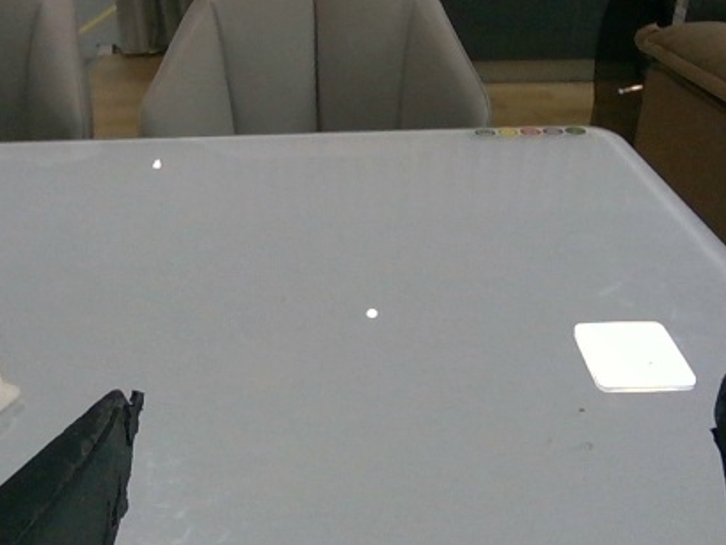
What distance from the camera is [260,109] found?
99.3 cm

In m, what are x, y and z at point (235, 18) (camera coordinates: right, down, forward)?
(-0.178, -0.355, 0.963)

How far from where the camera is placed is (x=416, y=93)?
985 mm

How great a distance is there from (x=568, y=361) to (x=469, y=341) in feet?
0.238

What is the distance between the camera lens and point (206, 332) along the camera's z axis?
0.548 m

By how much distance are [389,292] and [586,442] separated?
206 mm

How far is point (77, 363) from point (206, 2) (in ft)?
2.058

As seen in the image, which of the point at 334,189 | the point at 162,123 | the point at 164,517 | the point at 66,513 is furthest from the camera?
the point at 162,123

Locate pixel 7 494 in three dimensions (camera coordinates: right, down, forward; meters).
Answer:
(-0.039, 0.024, 0.077)

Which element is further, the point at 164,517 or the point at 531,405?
the point at 531,405

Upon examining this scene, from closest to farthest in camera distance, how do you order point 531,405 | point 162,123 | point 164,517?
point 164,517, point 531,405, point 162,123

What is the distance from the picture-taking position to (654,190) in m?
0.750

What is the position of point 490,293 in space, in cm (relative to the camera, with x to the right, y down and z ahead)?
(10.6, 1.7, 59.3)

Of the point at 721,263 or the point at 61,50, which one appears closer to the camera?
the point at 721,263

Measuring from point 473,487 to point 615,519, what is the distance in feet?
0.260

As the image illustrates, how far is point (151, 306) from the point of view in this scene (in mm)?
577

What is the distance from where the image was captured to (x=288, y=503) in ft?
1.350

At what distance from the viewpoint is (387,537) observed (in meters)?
0.395

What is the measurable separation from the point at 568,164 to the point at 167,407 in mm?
537

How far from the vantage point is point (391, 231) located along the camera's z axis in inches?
26.75

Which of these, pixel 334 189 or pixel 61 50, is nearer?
pixel 334 189

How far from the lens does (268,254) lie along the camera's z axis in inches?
25.38

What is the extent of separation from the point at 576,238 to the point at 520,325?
156 millimetres
